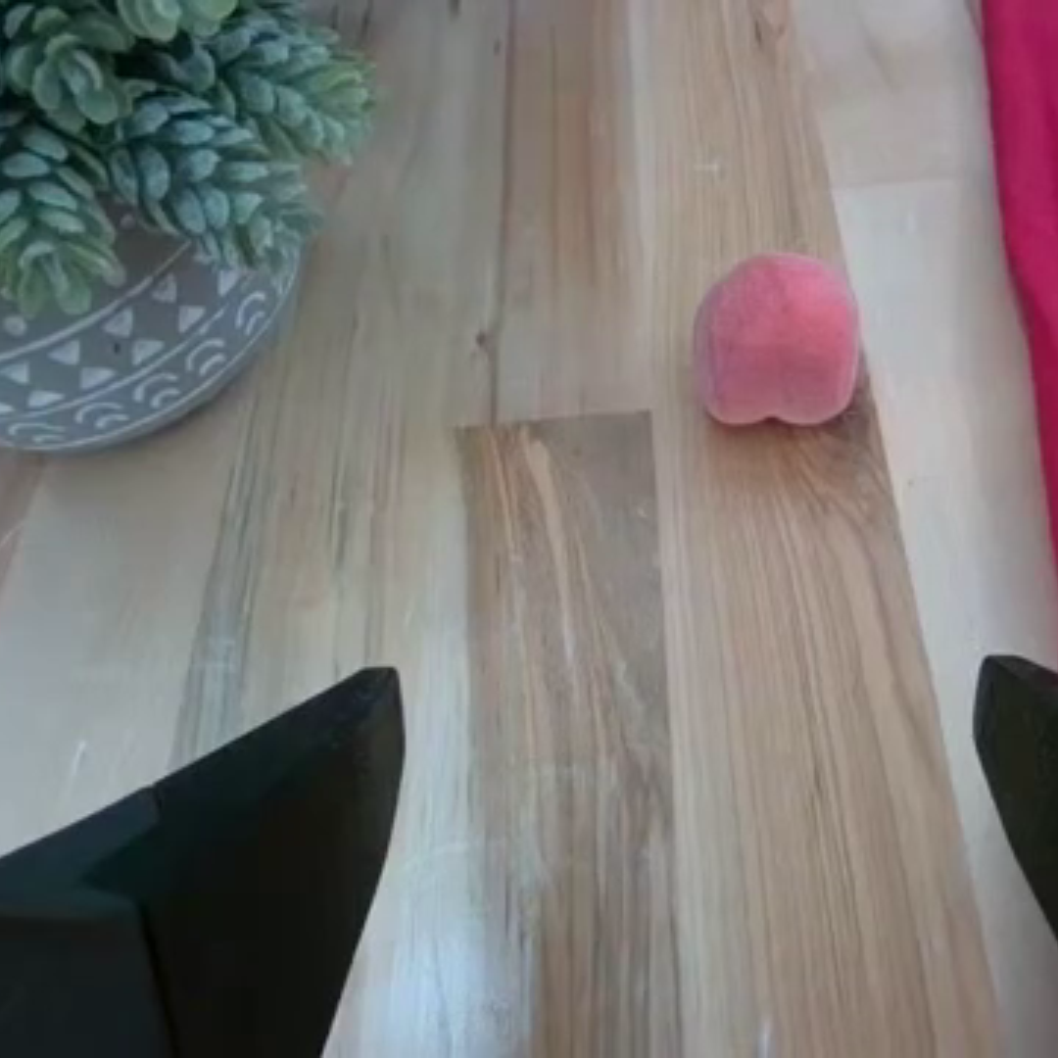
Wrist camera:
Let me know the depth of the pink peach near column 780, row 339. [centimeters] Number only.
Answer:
17.1
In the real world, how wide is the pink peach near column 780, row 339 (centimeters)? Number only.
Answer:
3.0
